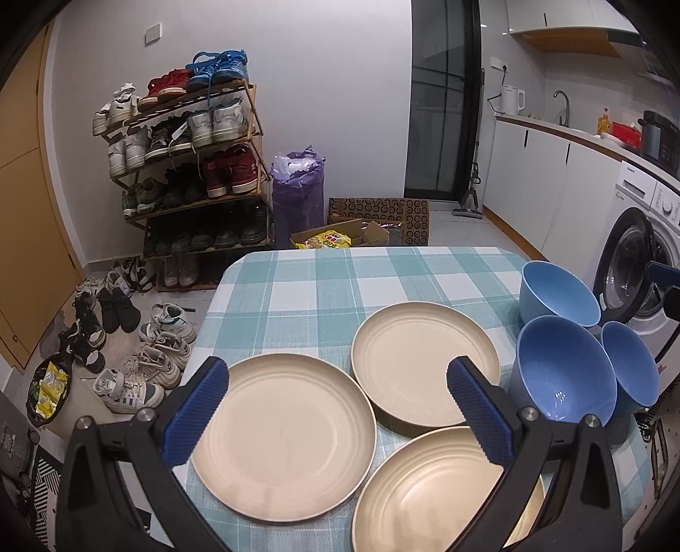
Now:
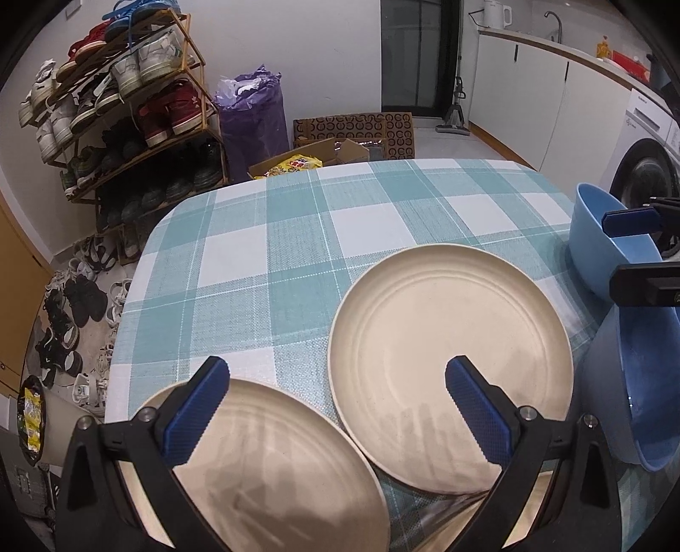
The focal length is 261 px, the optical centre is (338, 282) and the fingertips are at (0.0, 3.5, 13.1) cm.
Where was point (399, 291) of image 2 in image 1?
[392, 327]
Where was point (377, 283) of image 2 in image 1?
[380, 321]
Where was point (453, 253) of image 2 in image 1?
[430, 308]
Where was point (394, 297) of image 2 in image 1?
[389, 330]
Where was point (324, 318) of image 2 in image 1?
[349, 337]
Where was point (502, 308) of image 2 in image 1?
[459, 342]
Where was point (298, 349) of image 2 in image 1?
[333, 350]
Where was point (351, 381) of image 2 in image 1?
[364, 376]
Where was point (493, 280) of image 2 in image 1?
[455, 326]
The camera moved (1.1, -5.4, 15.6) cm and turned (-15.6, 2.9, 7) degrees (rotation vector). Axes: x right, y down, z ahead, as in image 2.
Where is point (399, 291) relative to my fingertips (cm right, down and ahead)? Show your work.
Same point in image 1: (392, 327)
Lens distortion: small
Corrected for the turn = (392, 327) rotated by (15.6, -2.9, -7) degrees = (379, 249)
Parallax in y = 249 - 291 = -42 px
Pixels from centre = 249 - 282 = -33 px
Depth = (focal length * move down - pixels from centre * move ahead) / parallax = (261 * (-5.4) - (-33) * 15.6) / (-42) = (-1409.4 - (-514.8)) / (-42) = -894.6 / (-42) = 21.3 cm
Right of the camera = (x - centre x) * depth / focal length = (399 - 338) * 21.3 / 261 = 5.0 cm
Down from the camera = (y - centre y) * depth / focal length = (291 - 282) * 21.3 / 261 = 0.7 cm
Offset = (right, down, depth) - fingertips = (5.0, 0.7, 21.3) - (0.0, 3.5, 13.1) = (5.0, -2.8, 8.2) cm
Between the fingers? no
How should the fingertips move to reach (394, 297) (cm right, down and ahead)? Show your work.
Same point in image 1: (389, 330)
Lens distortion: small
Corrected for the turn = (389, 330) rotated by (15.6, -2.9, -7) degrees = (376, 253)
Parallax in y = 253 - 297 = -44 px
Pixels from centre = 253 - 282 = -29 px
Depth = (focal length * move down - pixels from centre * move ahead) / parallax = (261 * (-5.4) - (-29) * 15.6) / (-44) = (-1409.4 - (-452.4)) / (-44) = -957 / (-44) = 21.8 cm
Right of the camera = (x - centre x) * depth / focal length = (394 - 338) * 21.8 / 261 = 4.7 cm
Down from the camera = (y - centre y) * depth / focal length = (297 - 282) * 21.8 / 261 = 1.3 cm
Offset = (right, down, depth) - fingertips = (4.7, 1.3, 21.8) - (0.0, 3.5, 13.1) = (4.7, -2.2, 8.7) cm
Between the fingers? no
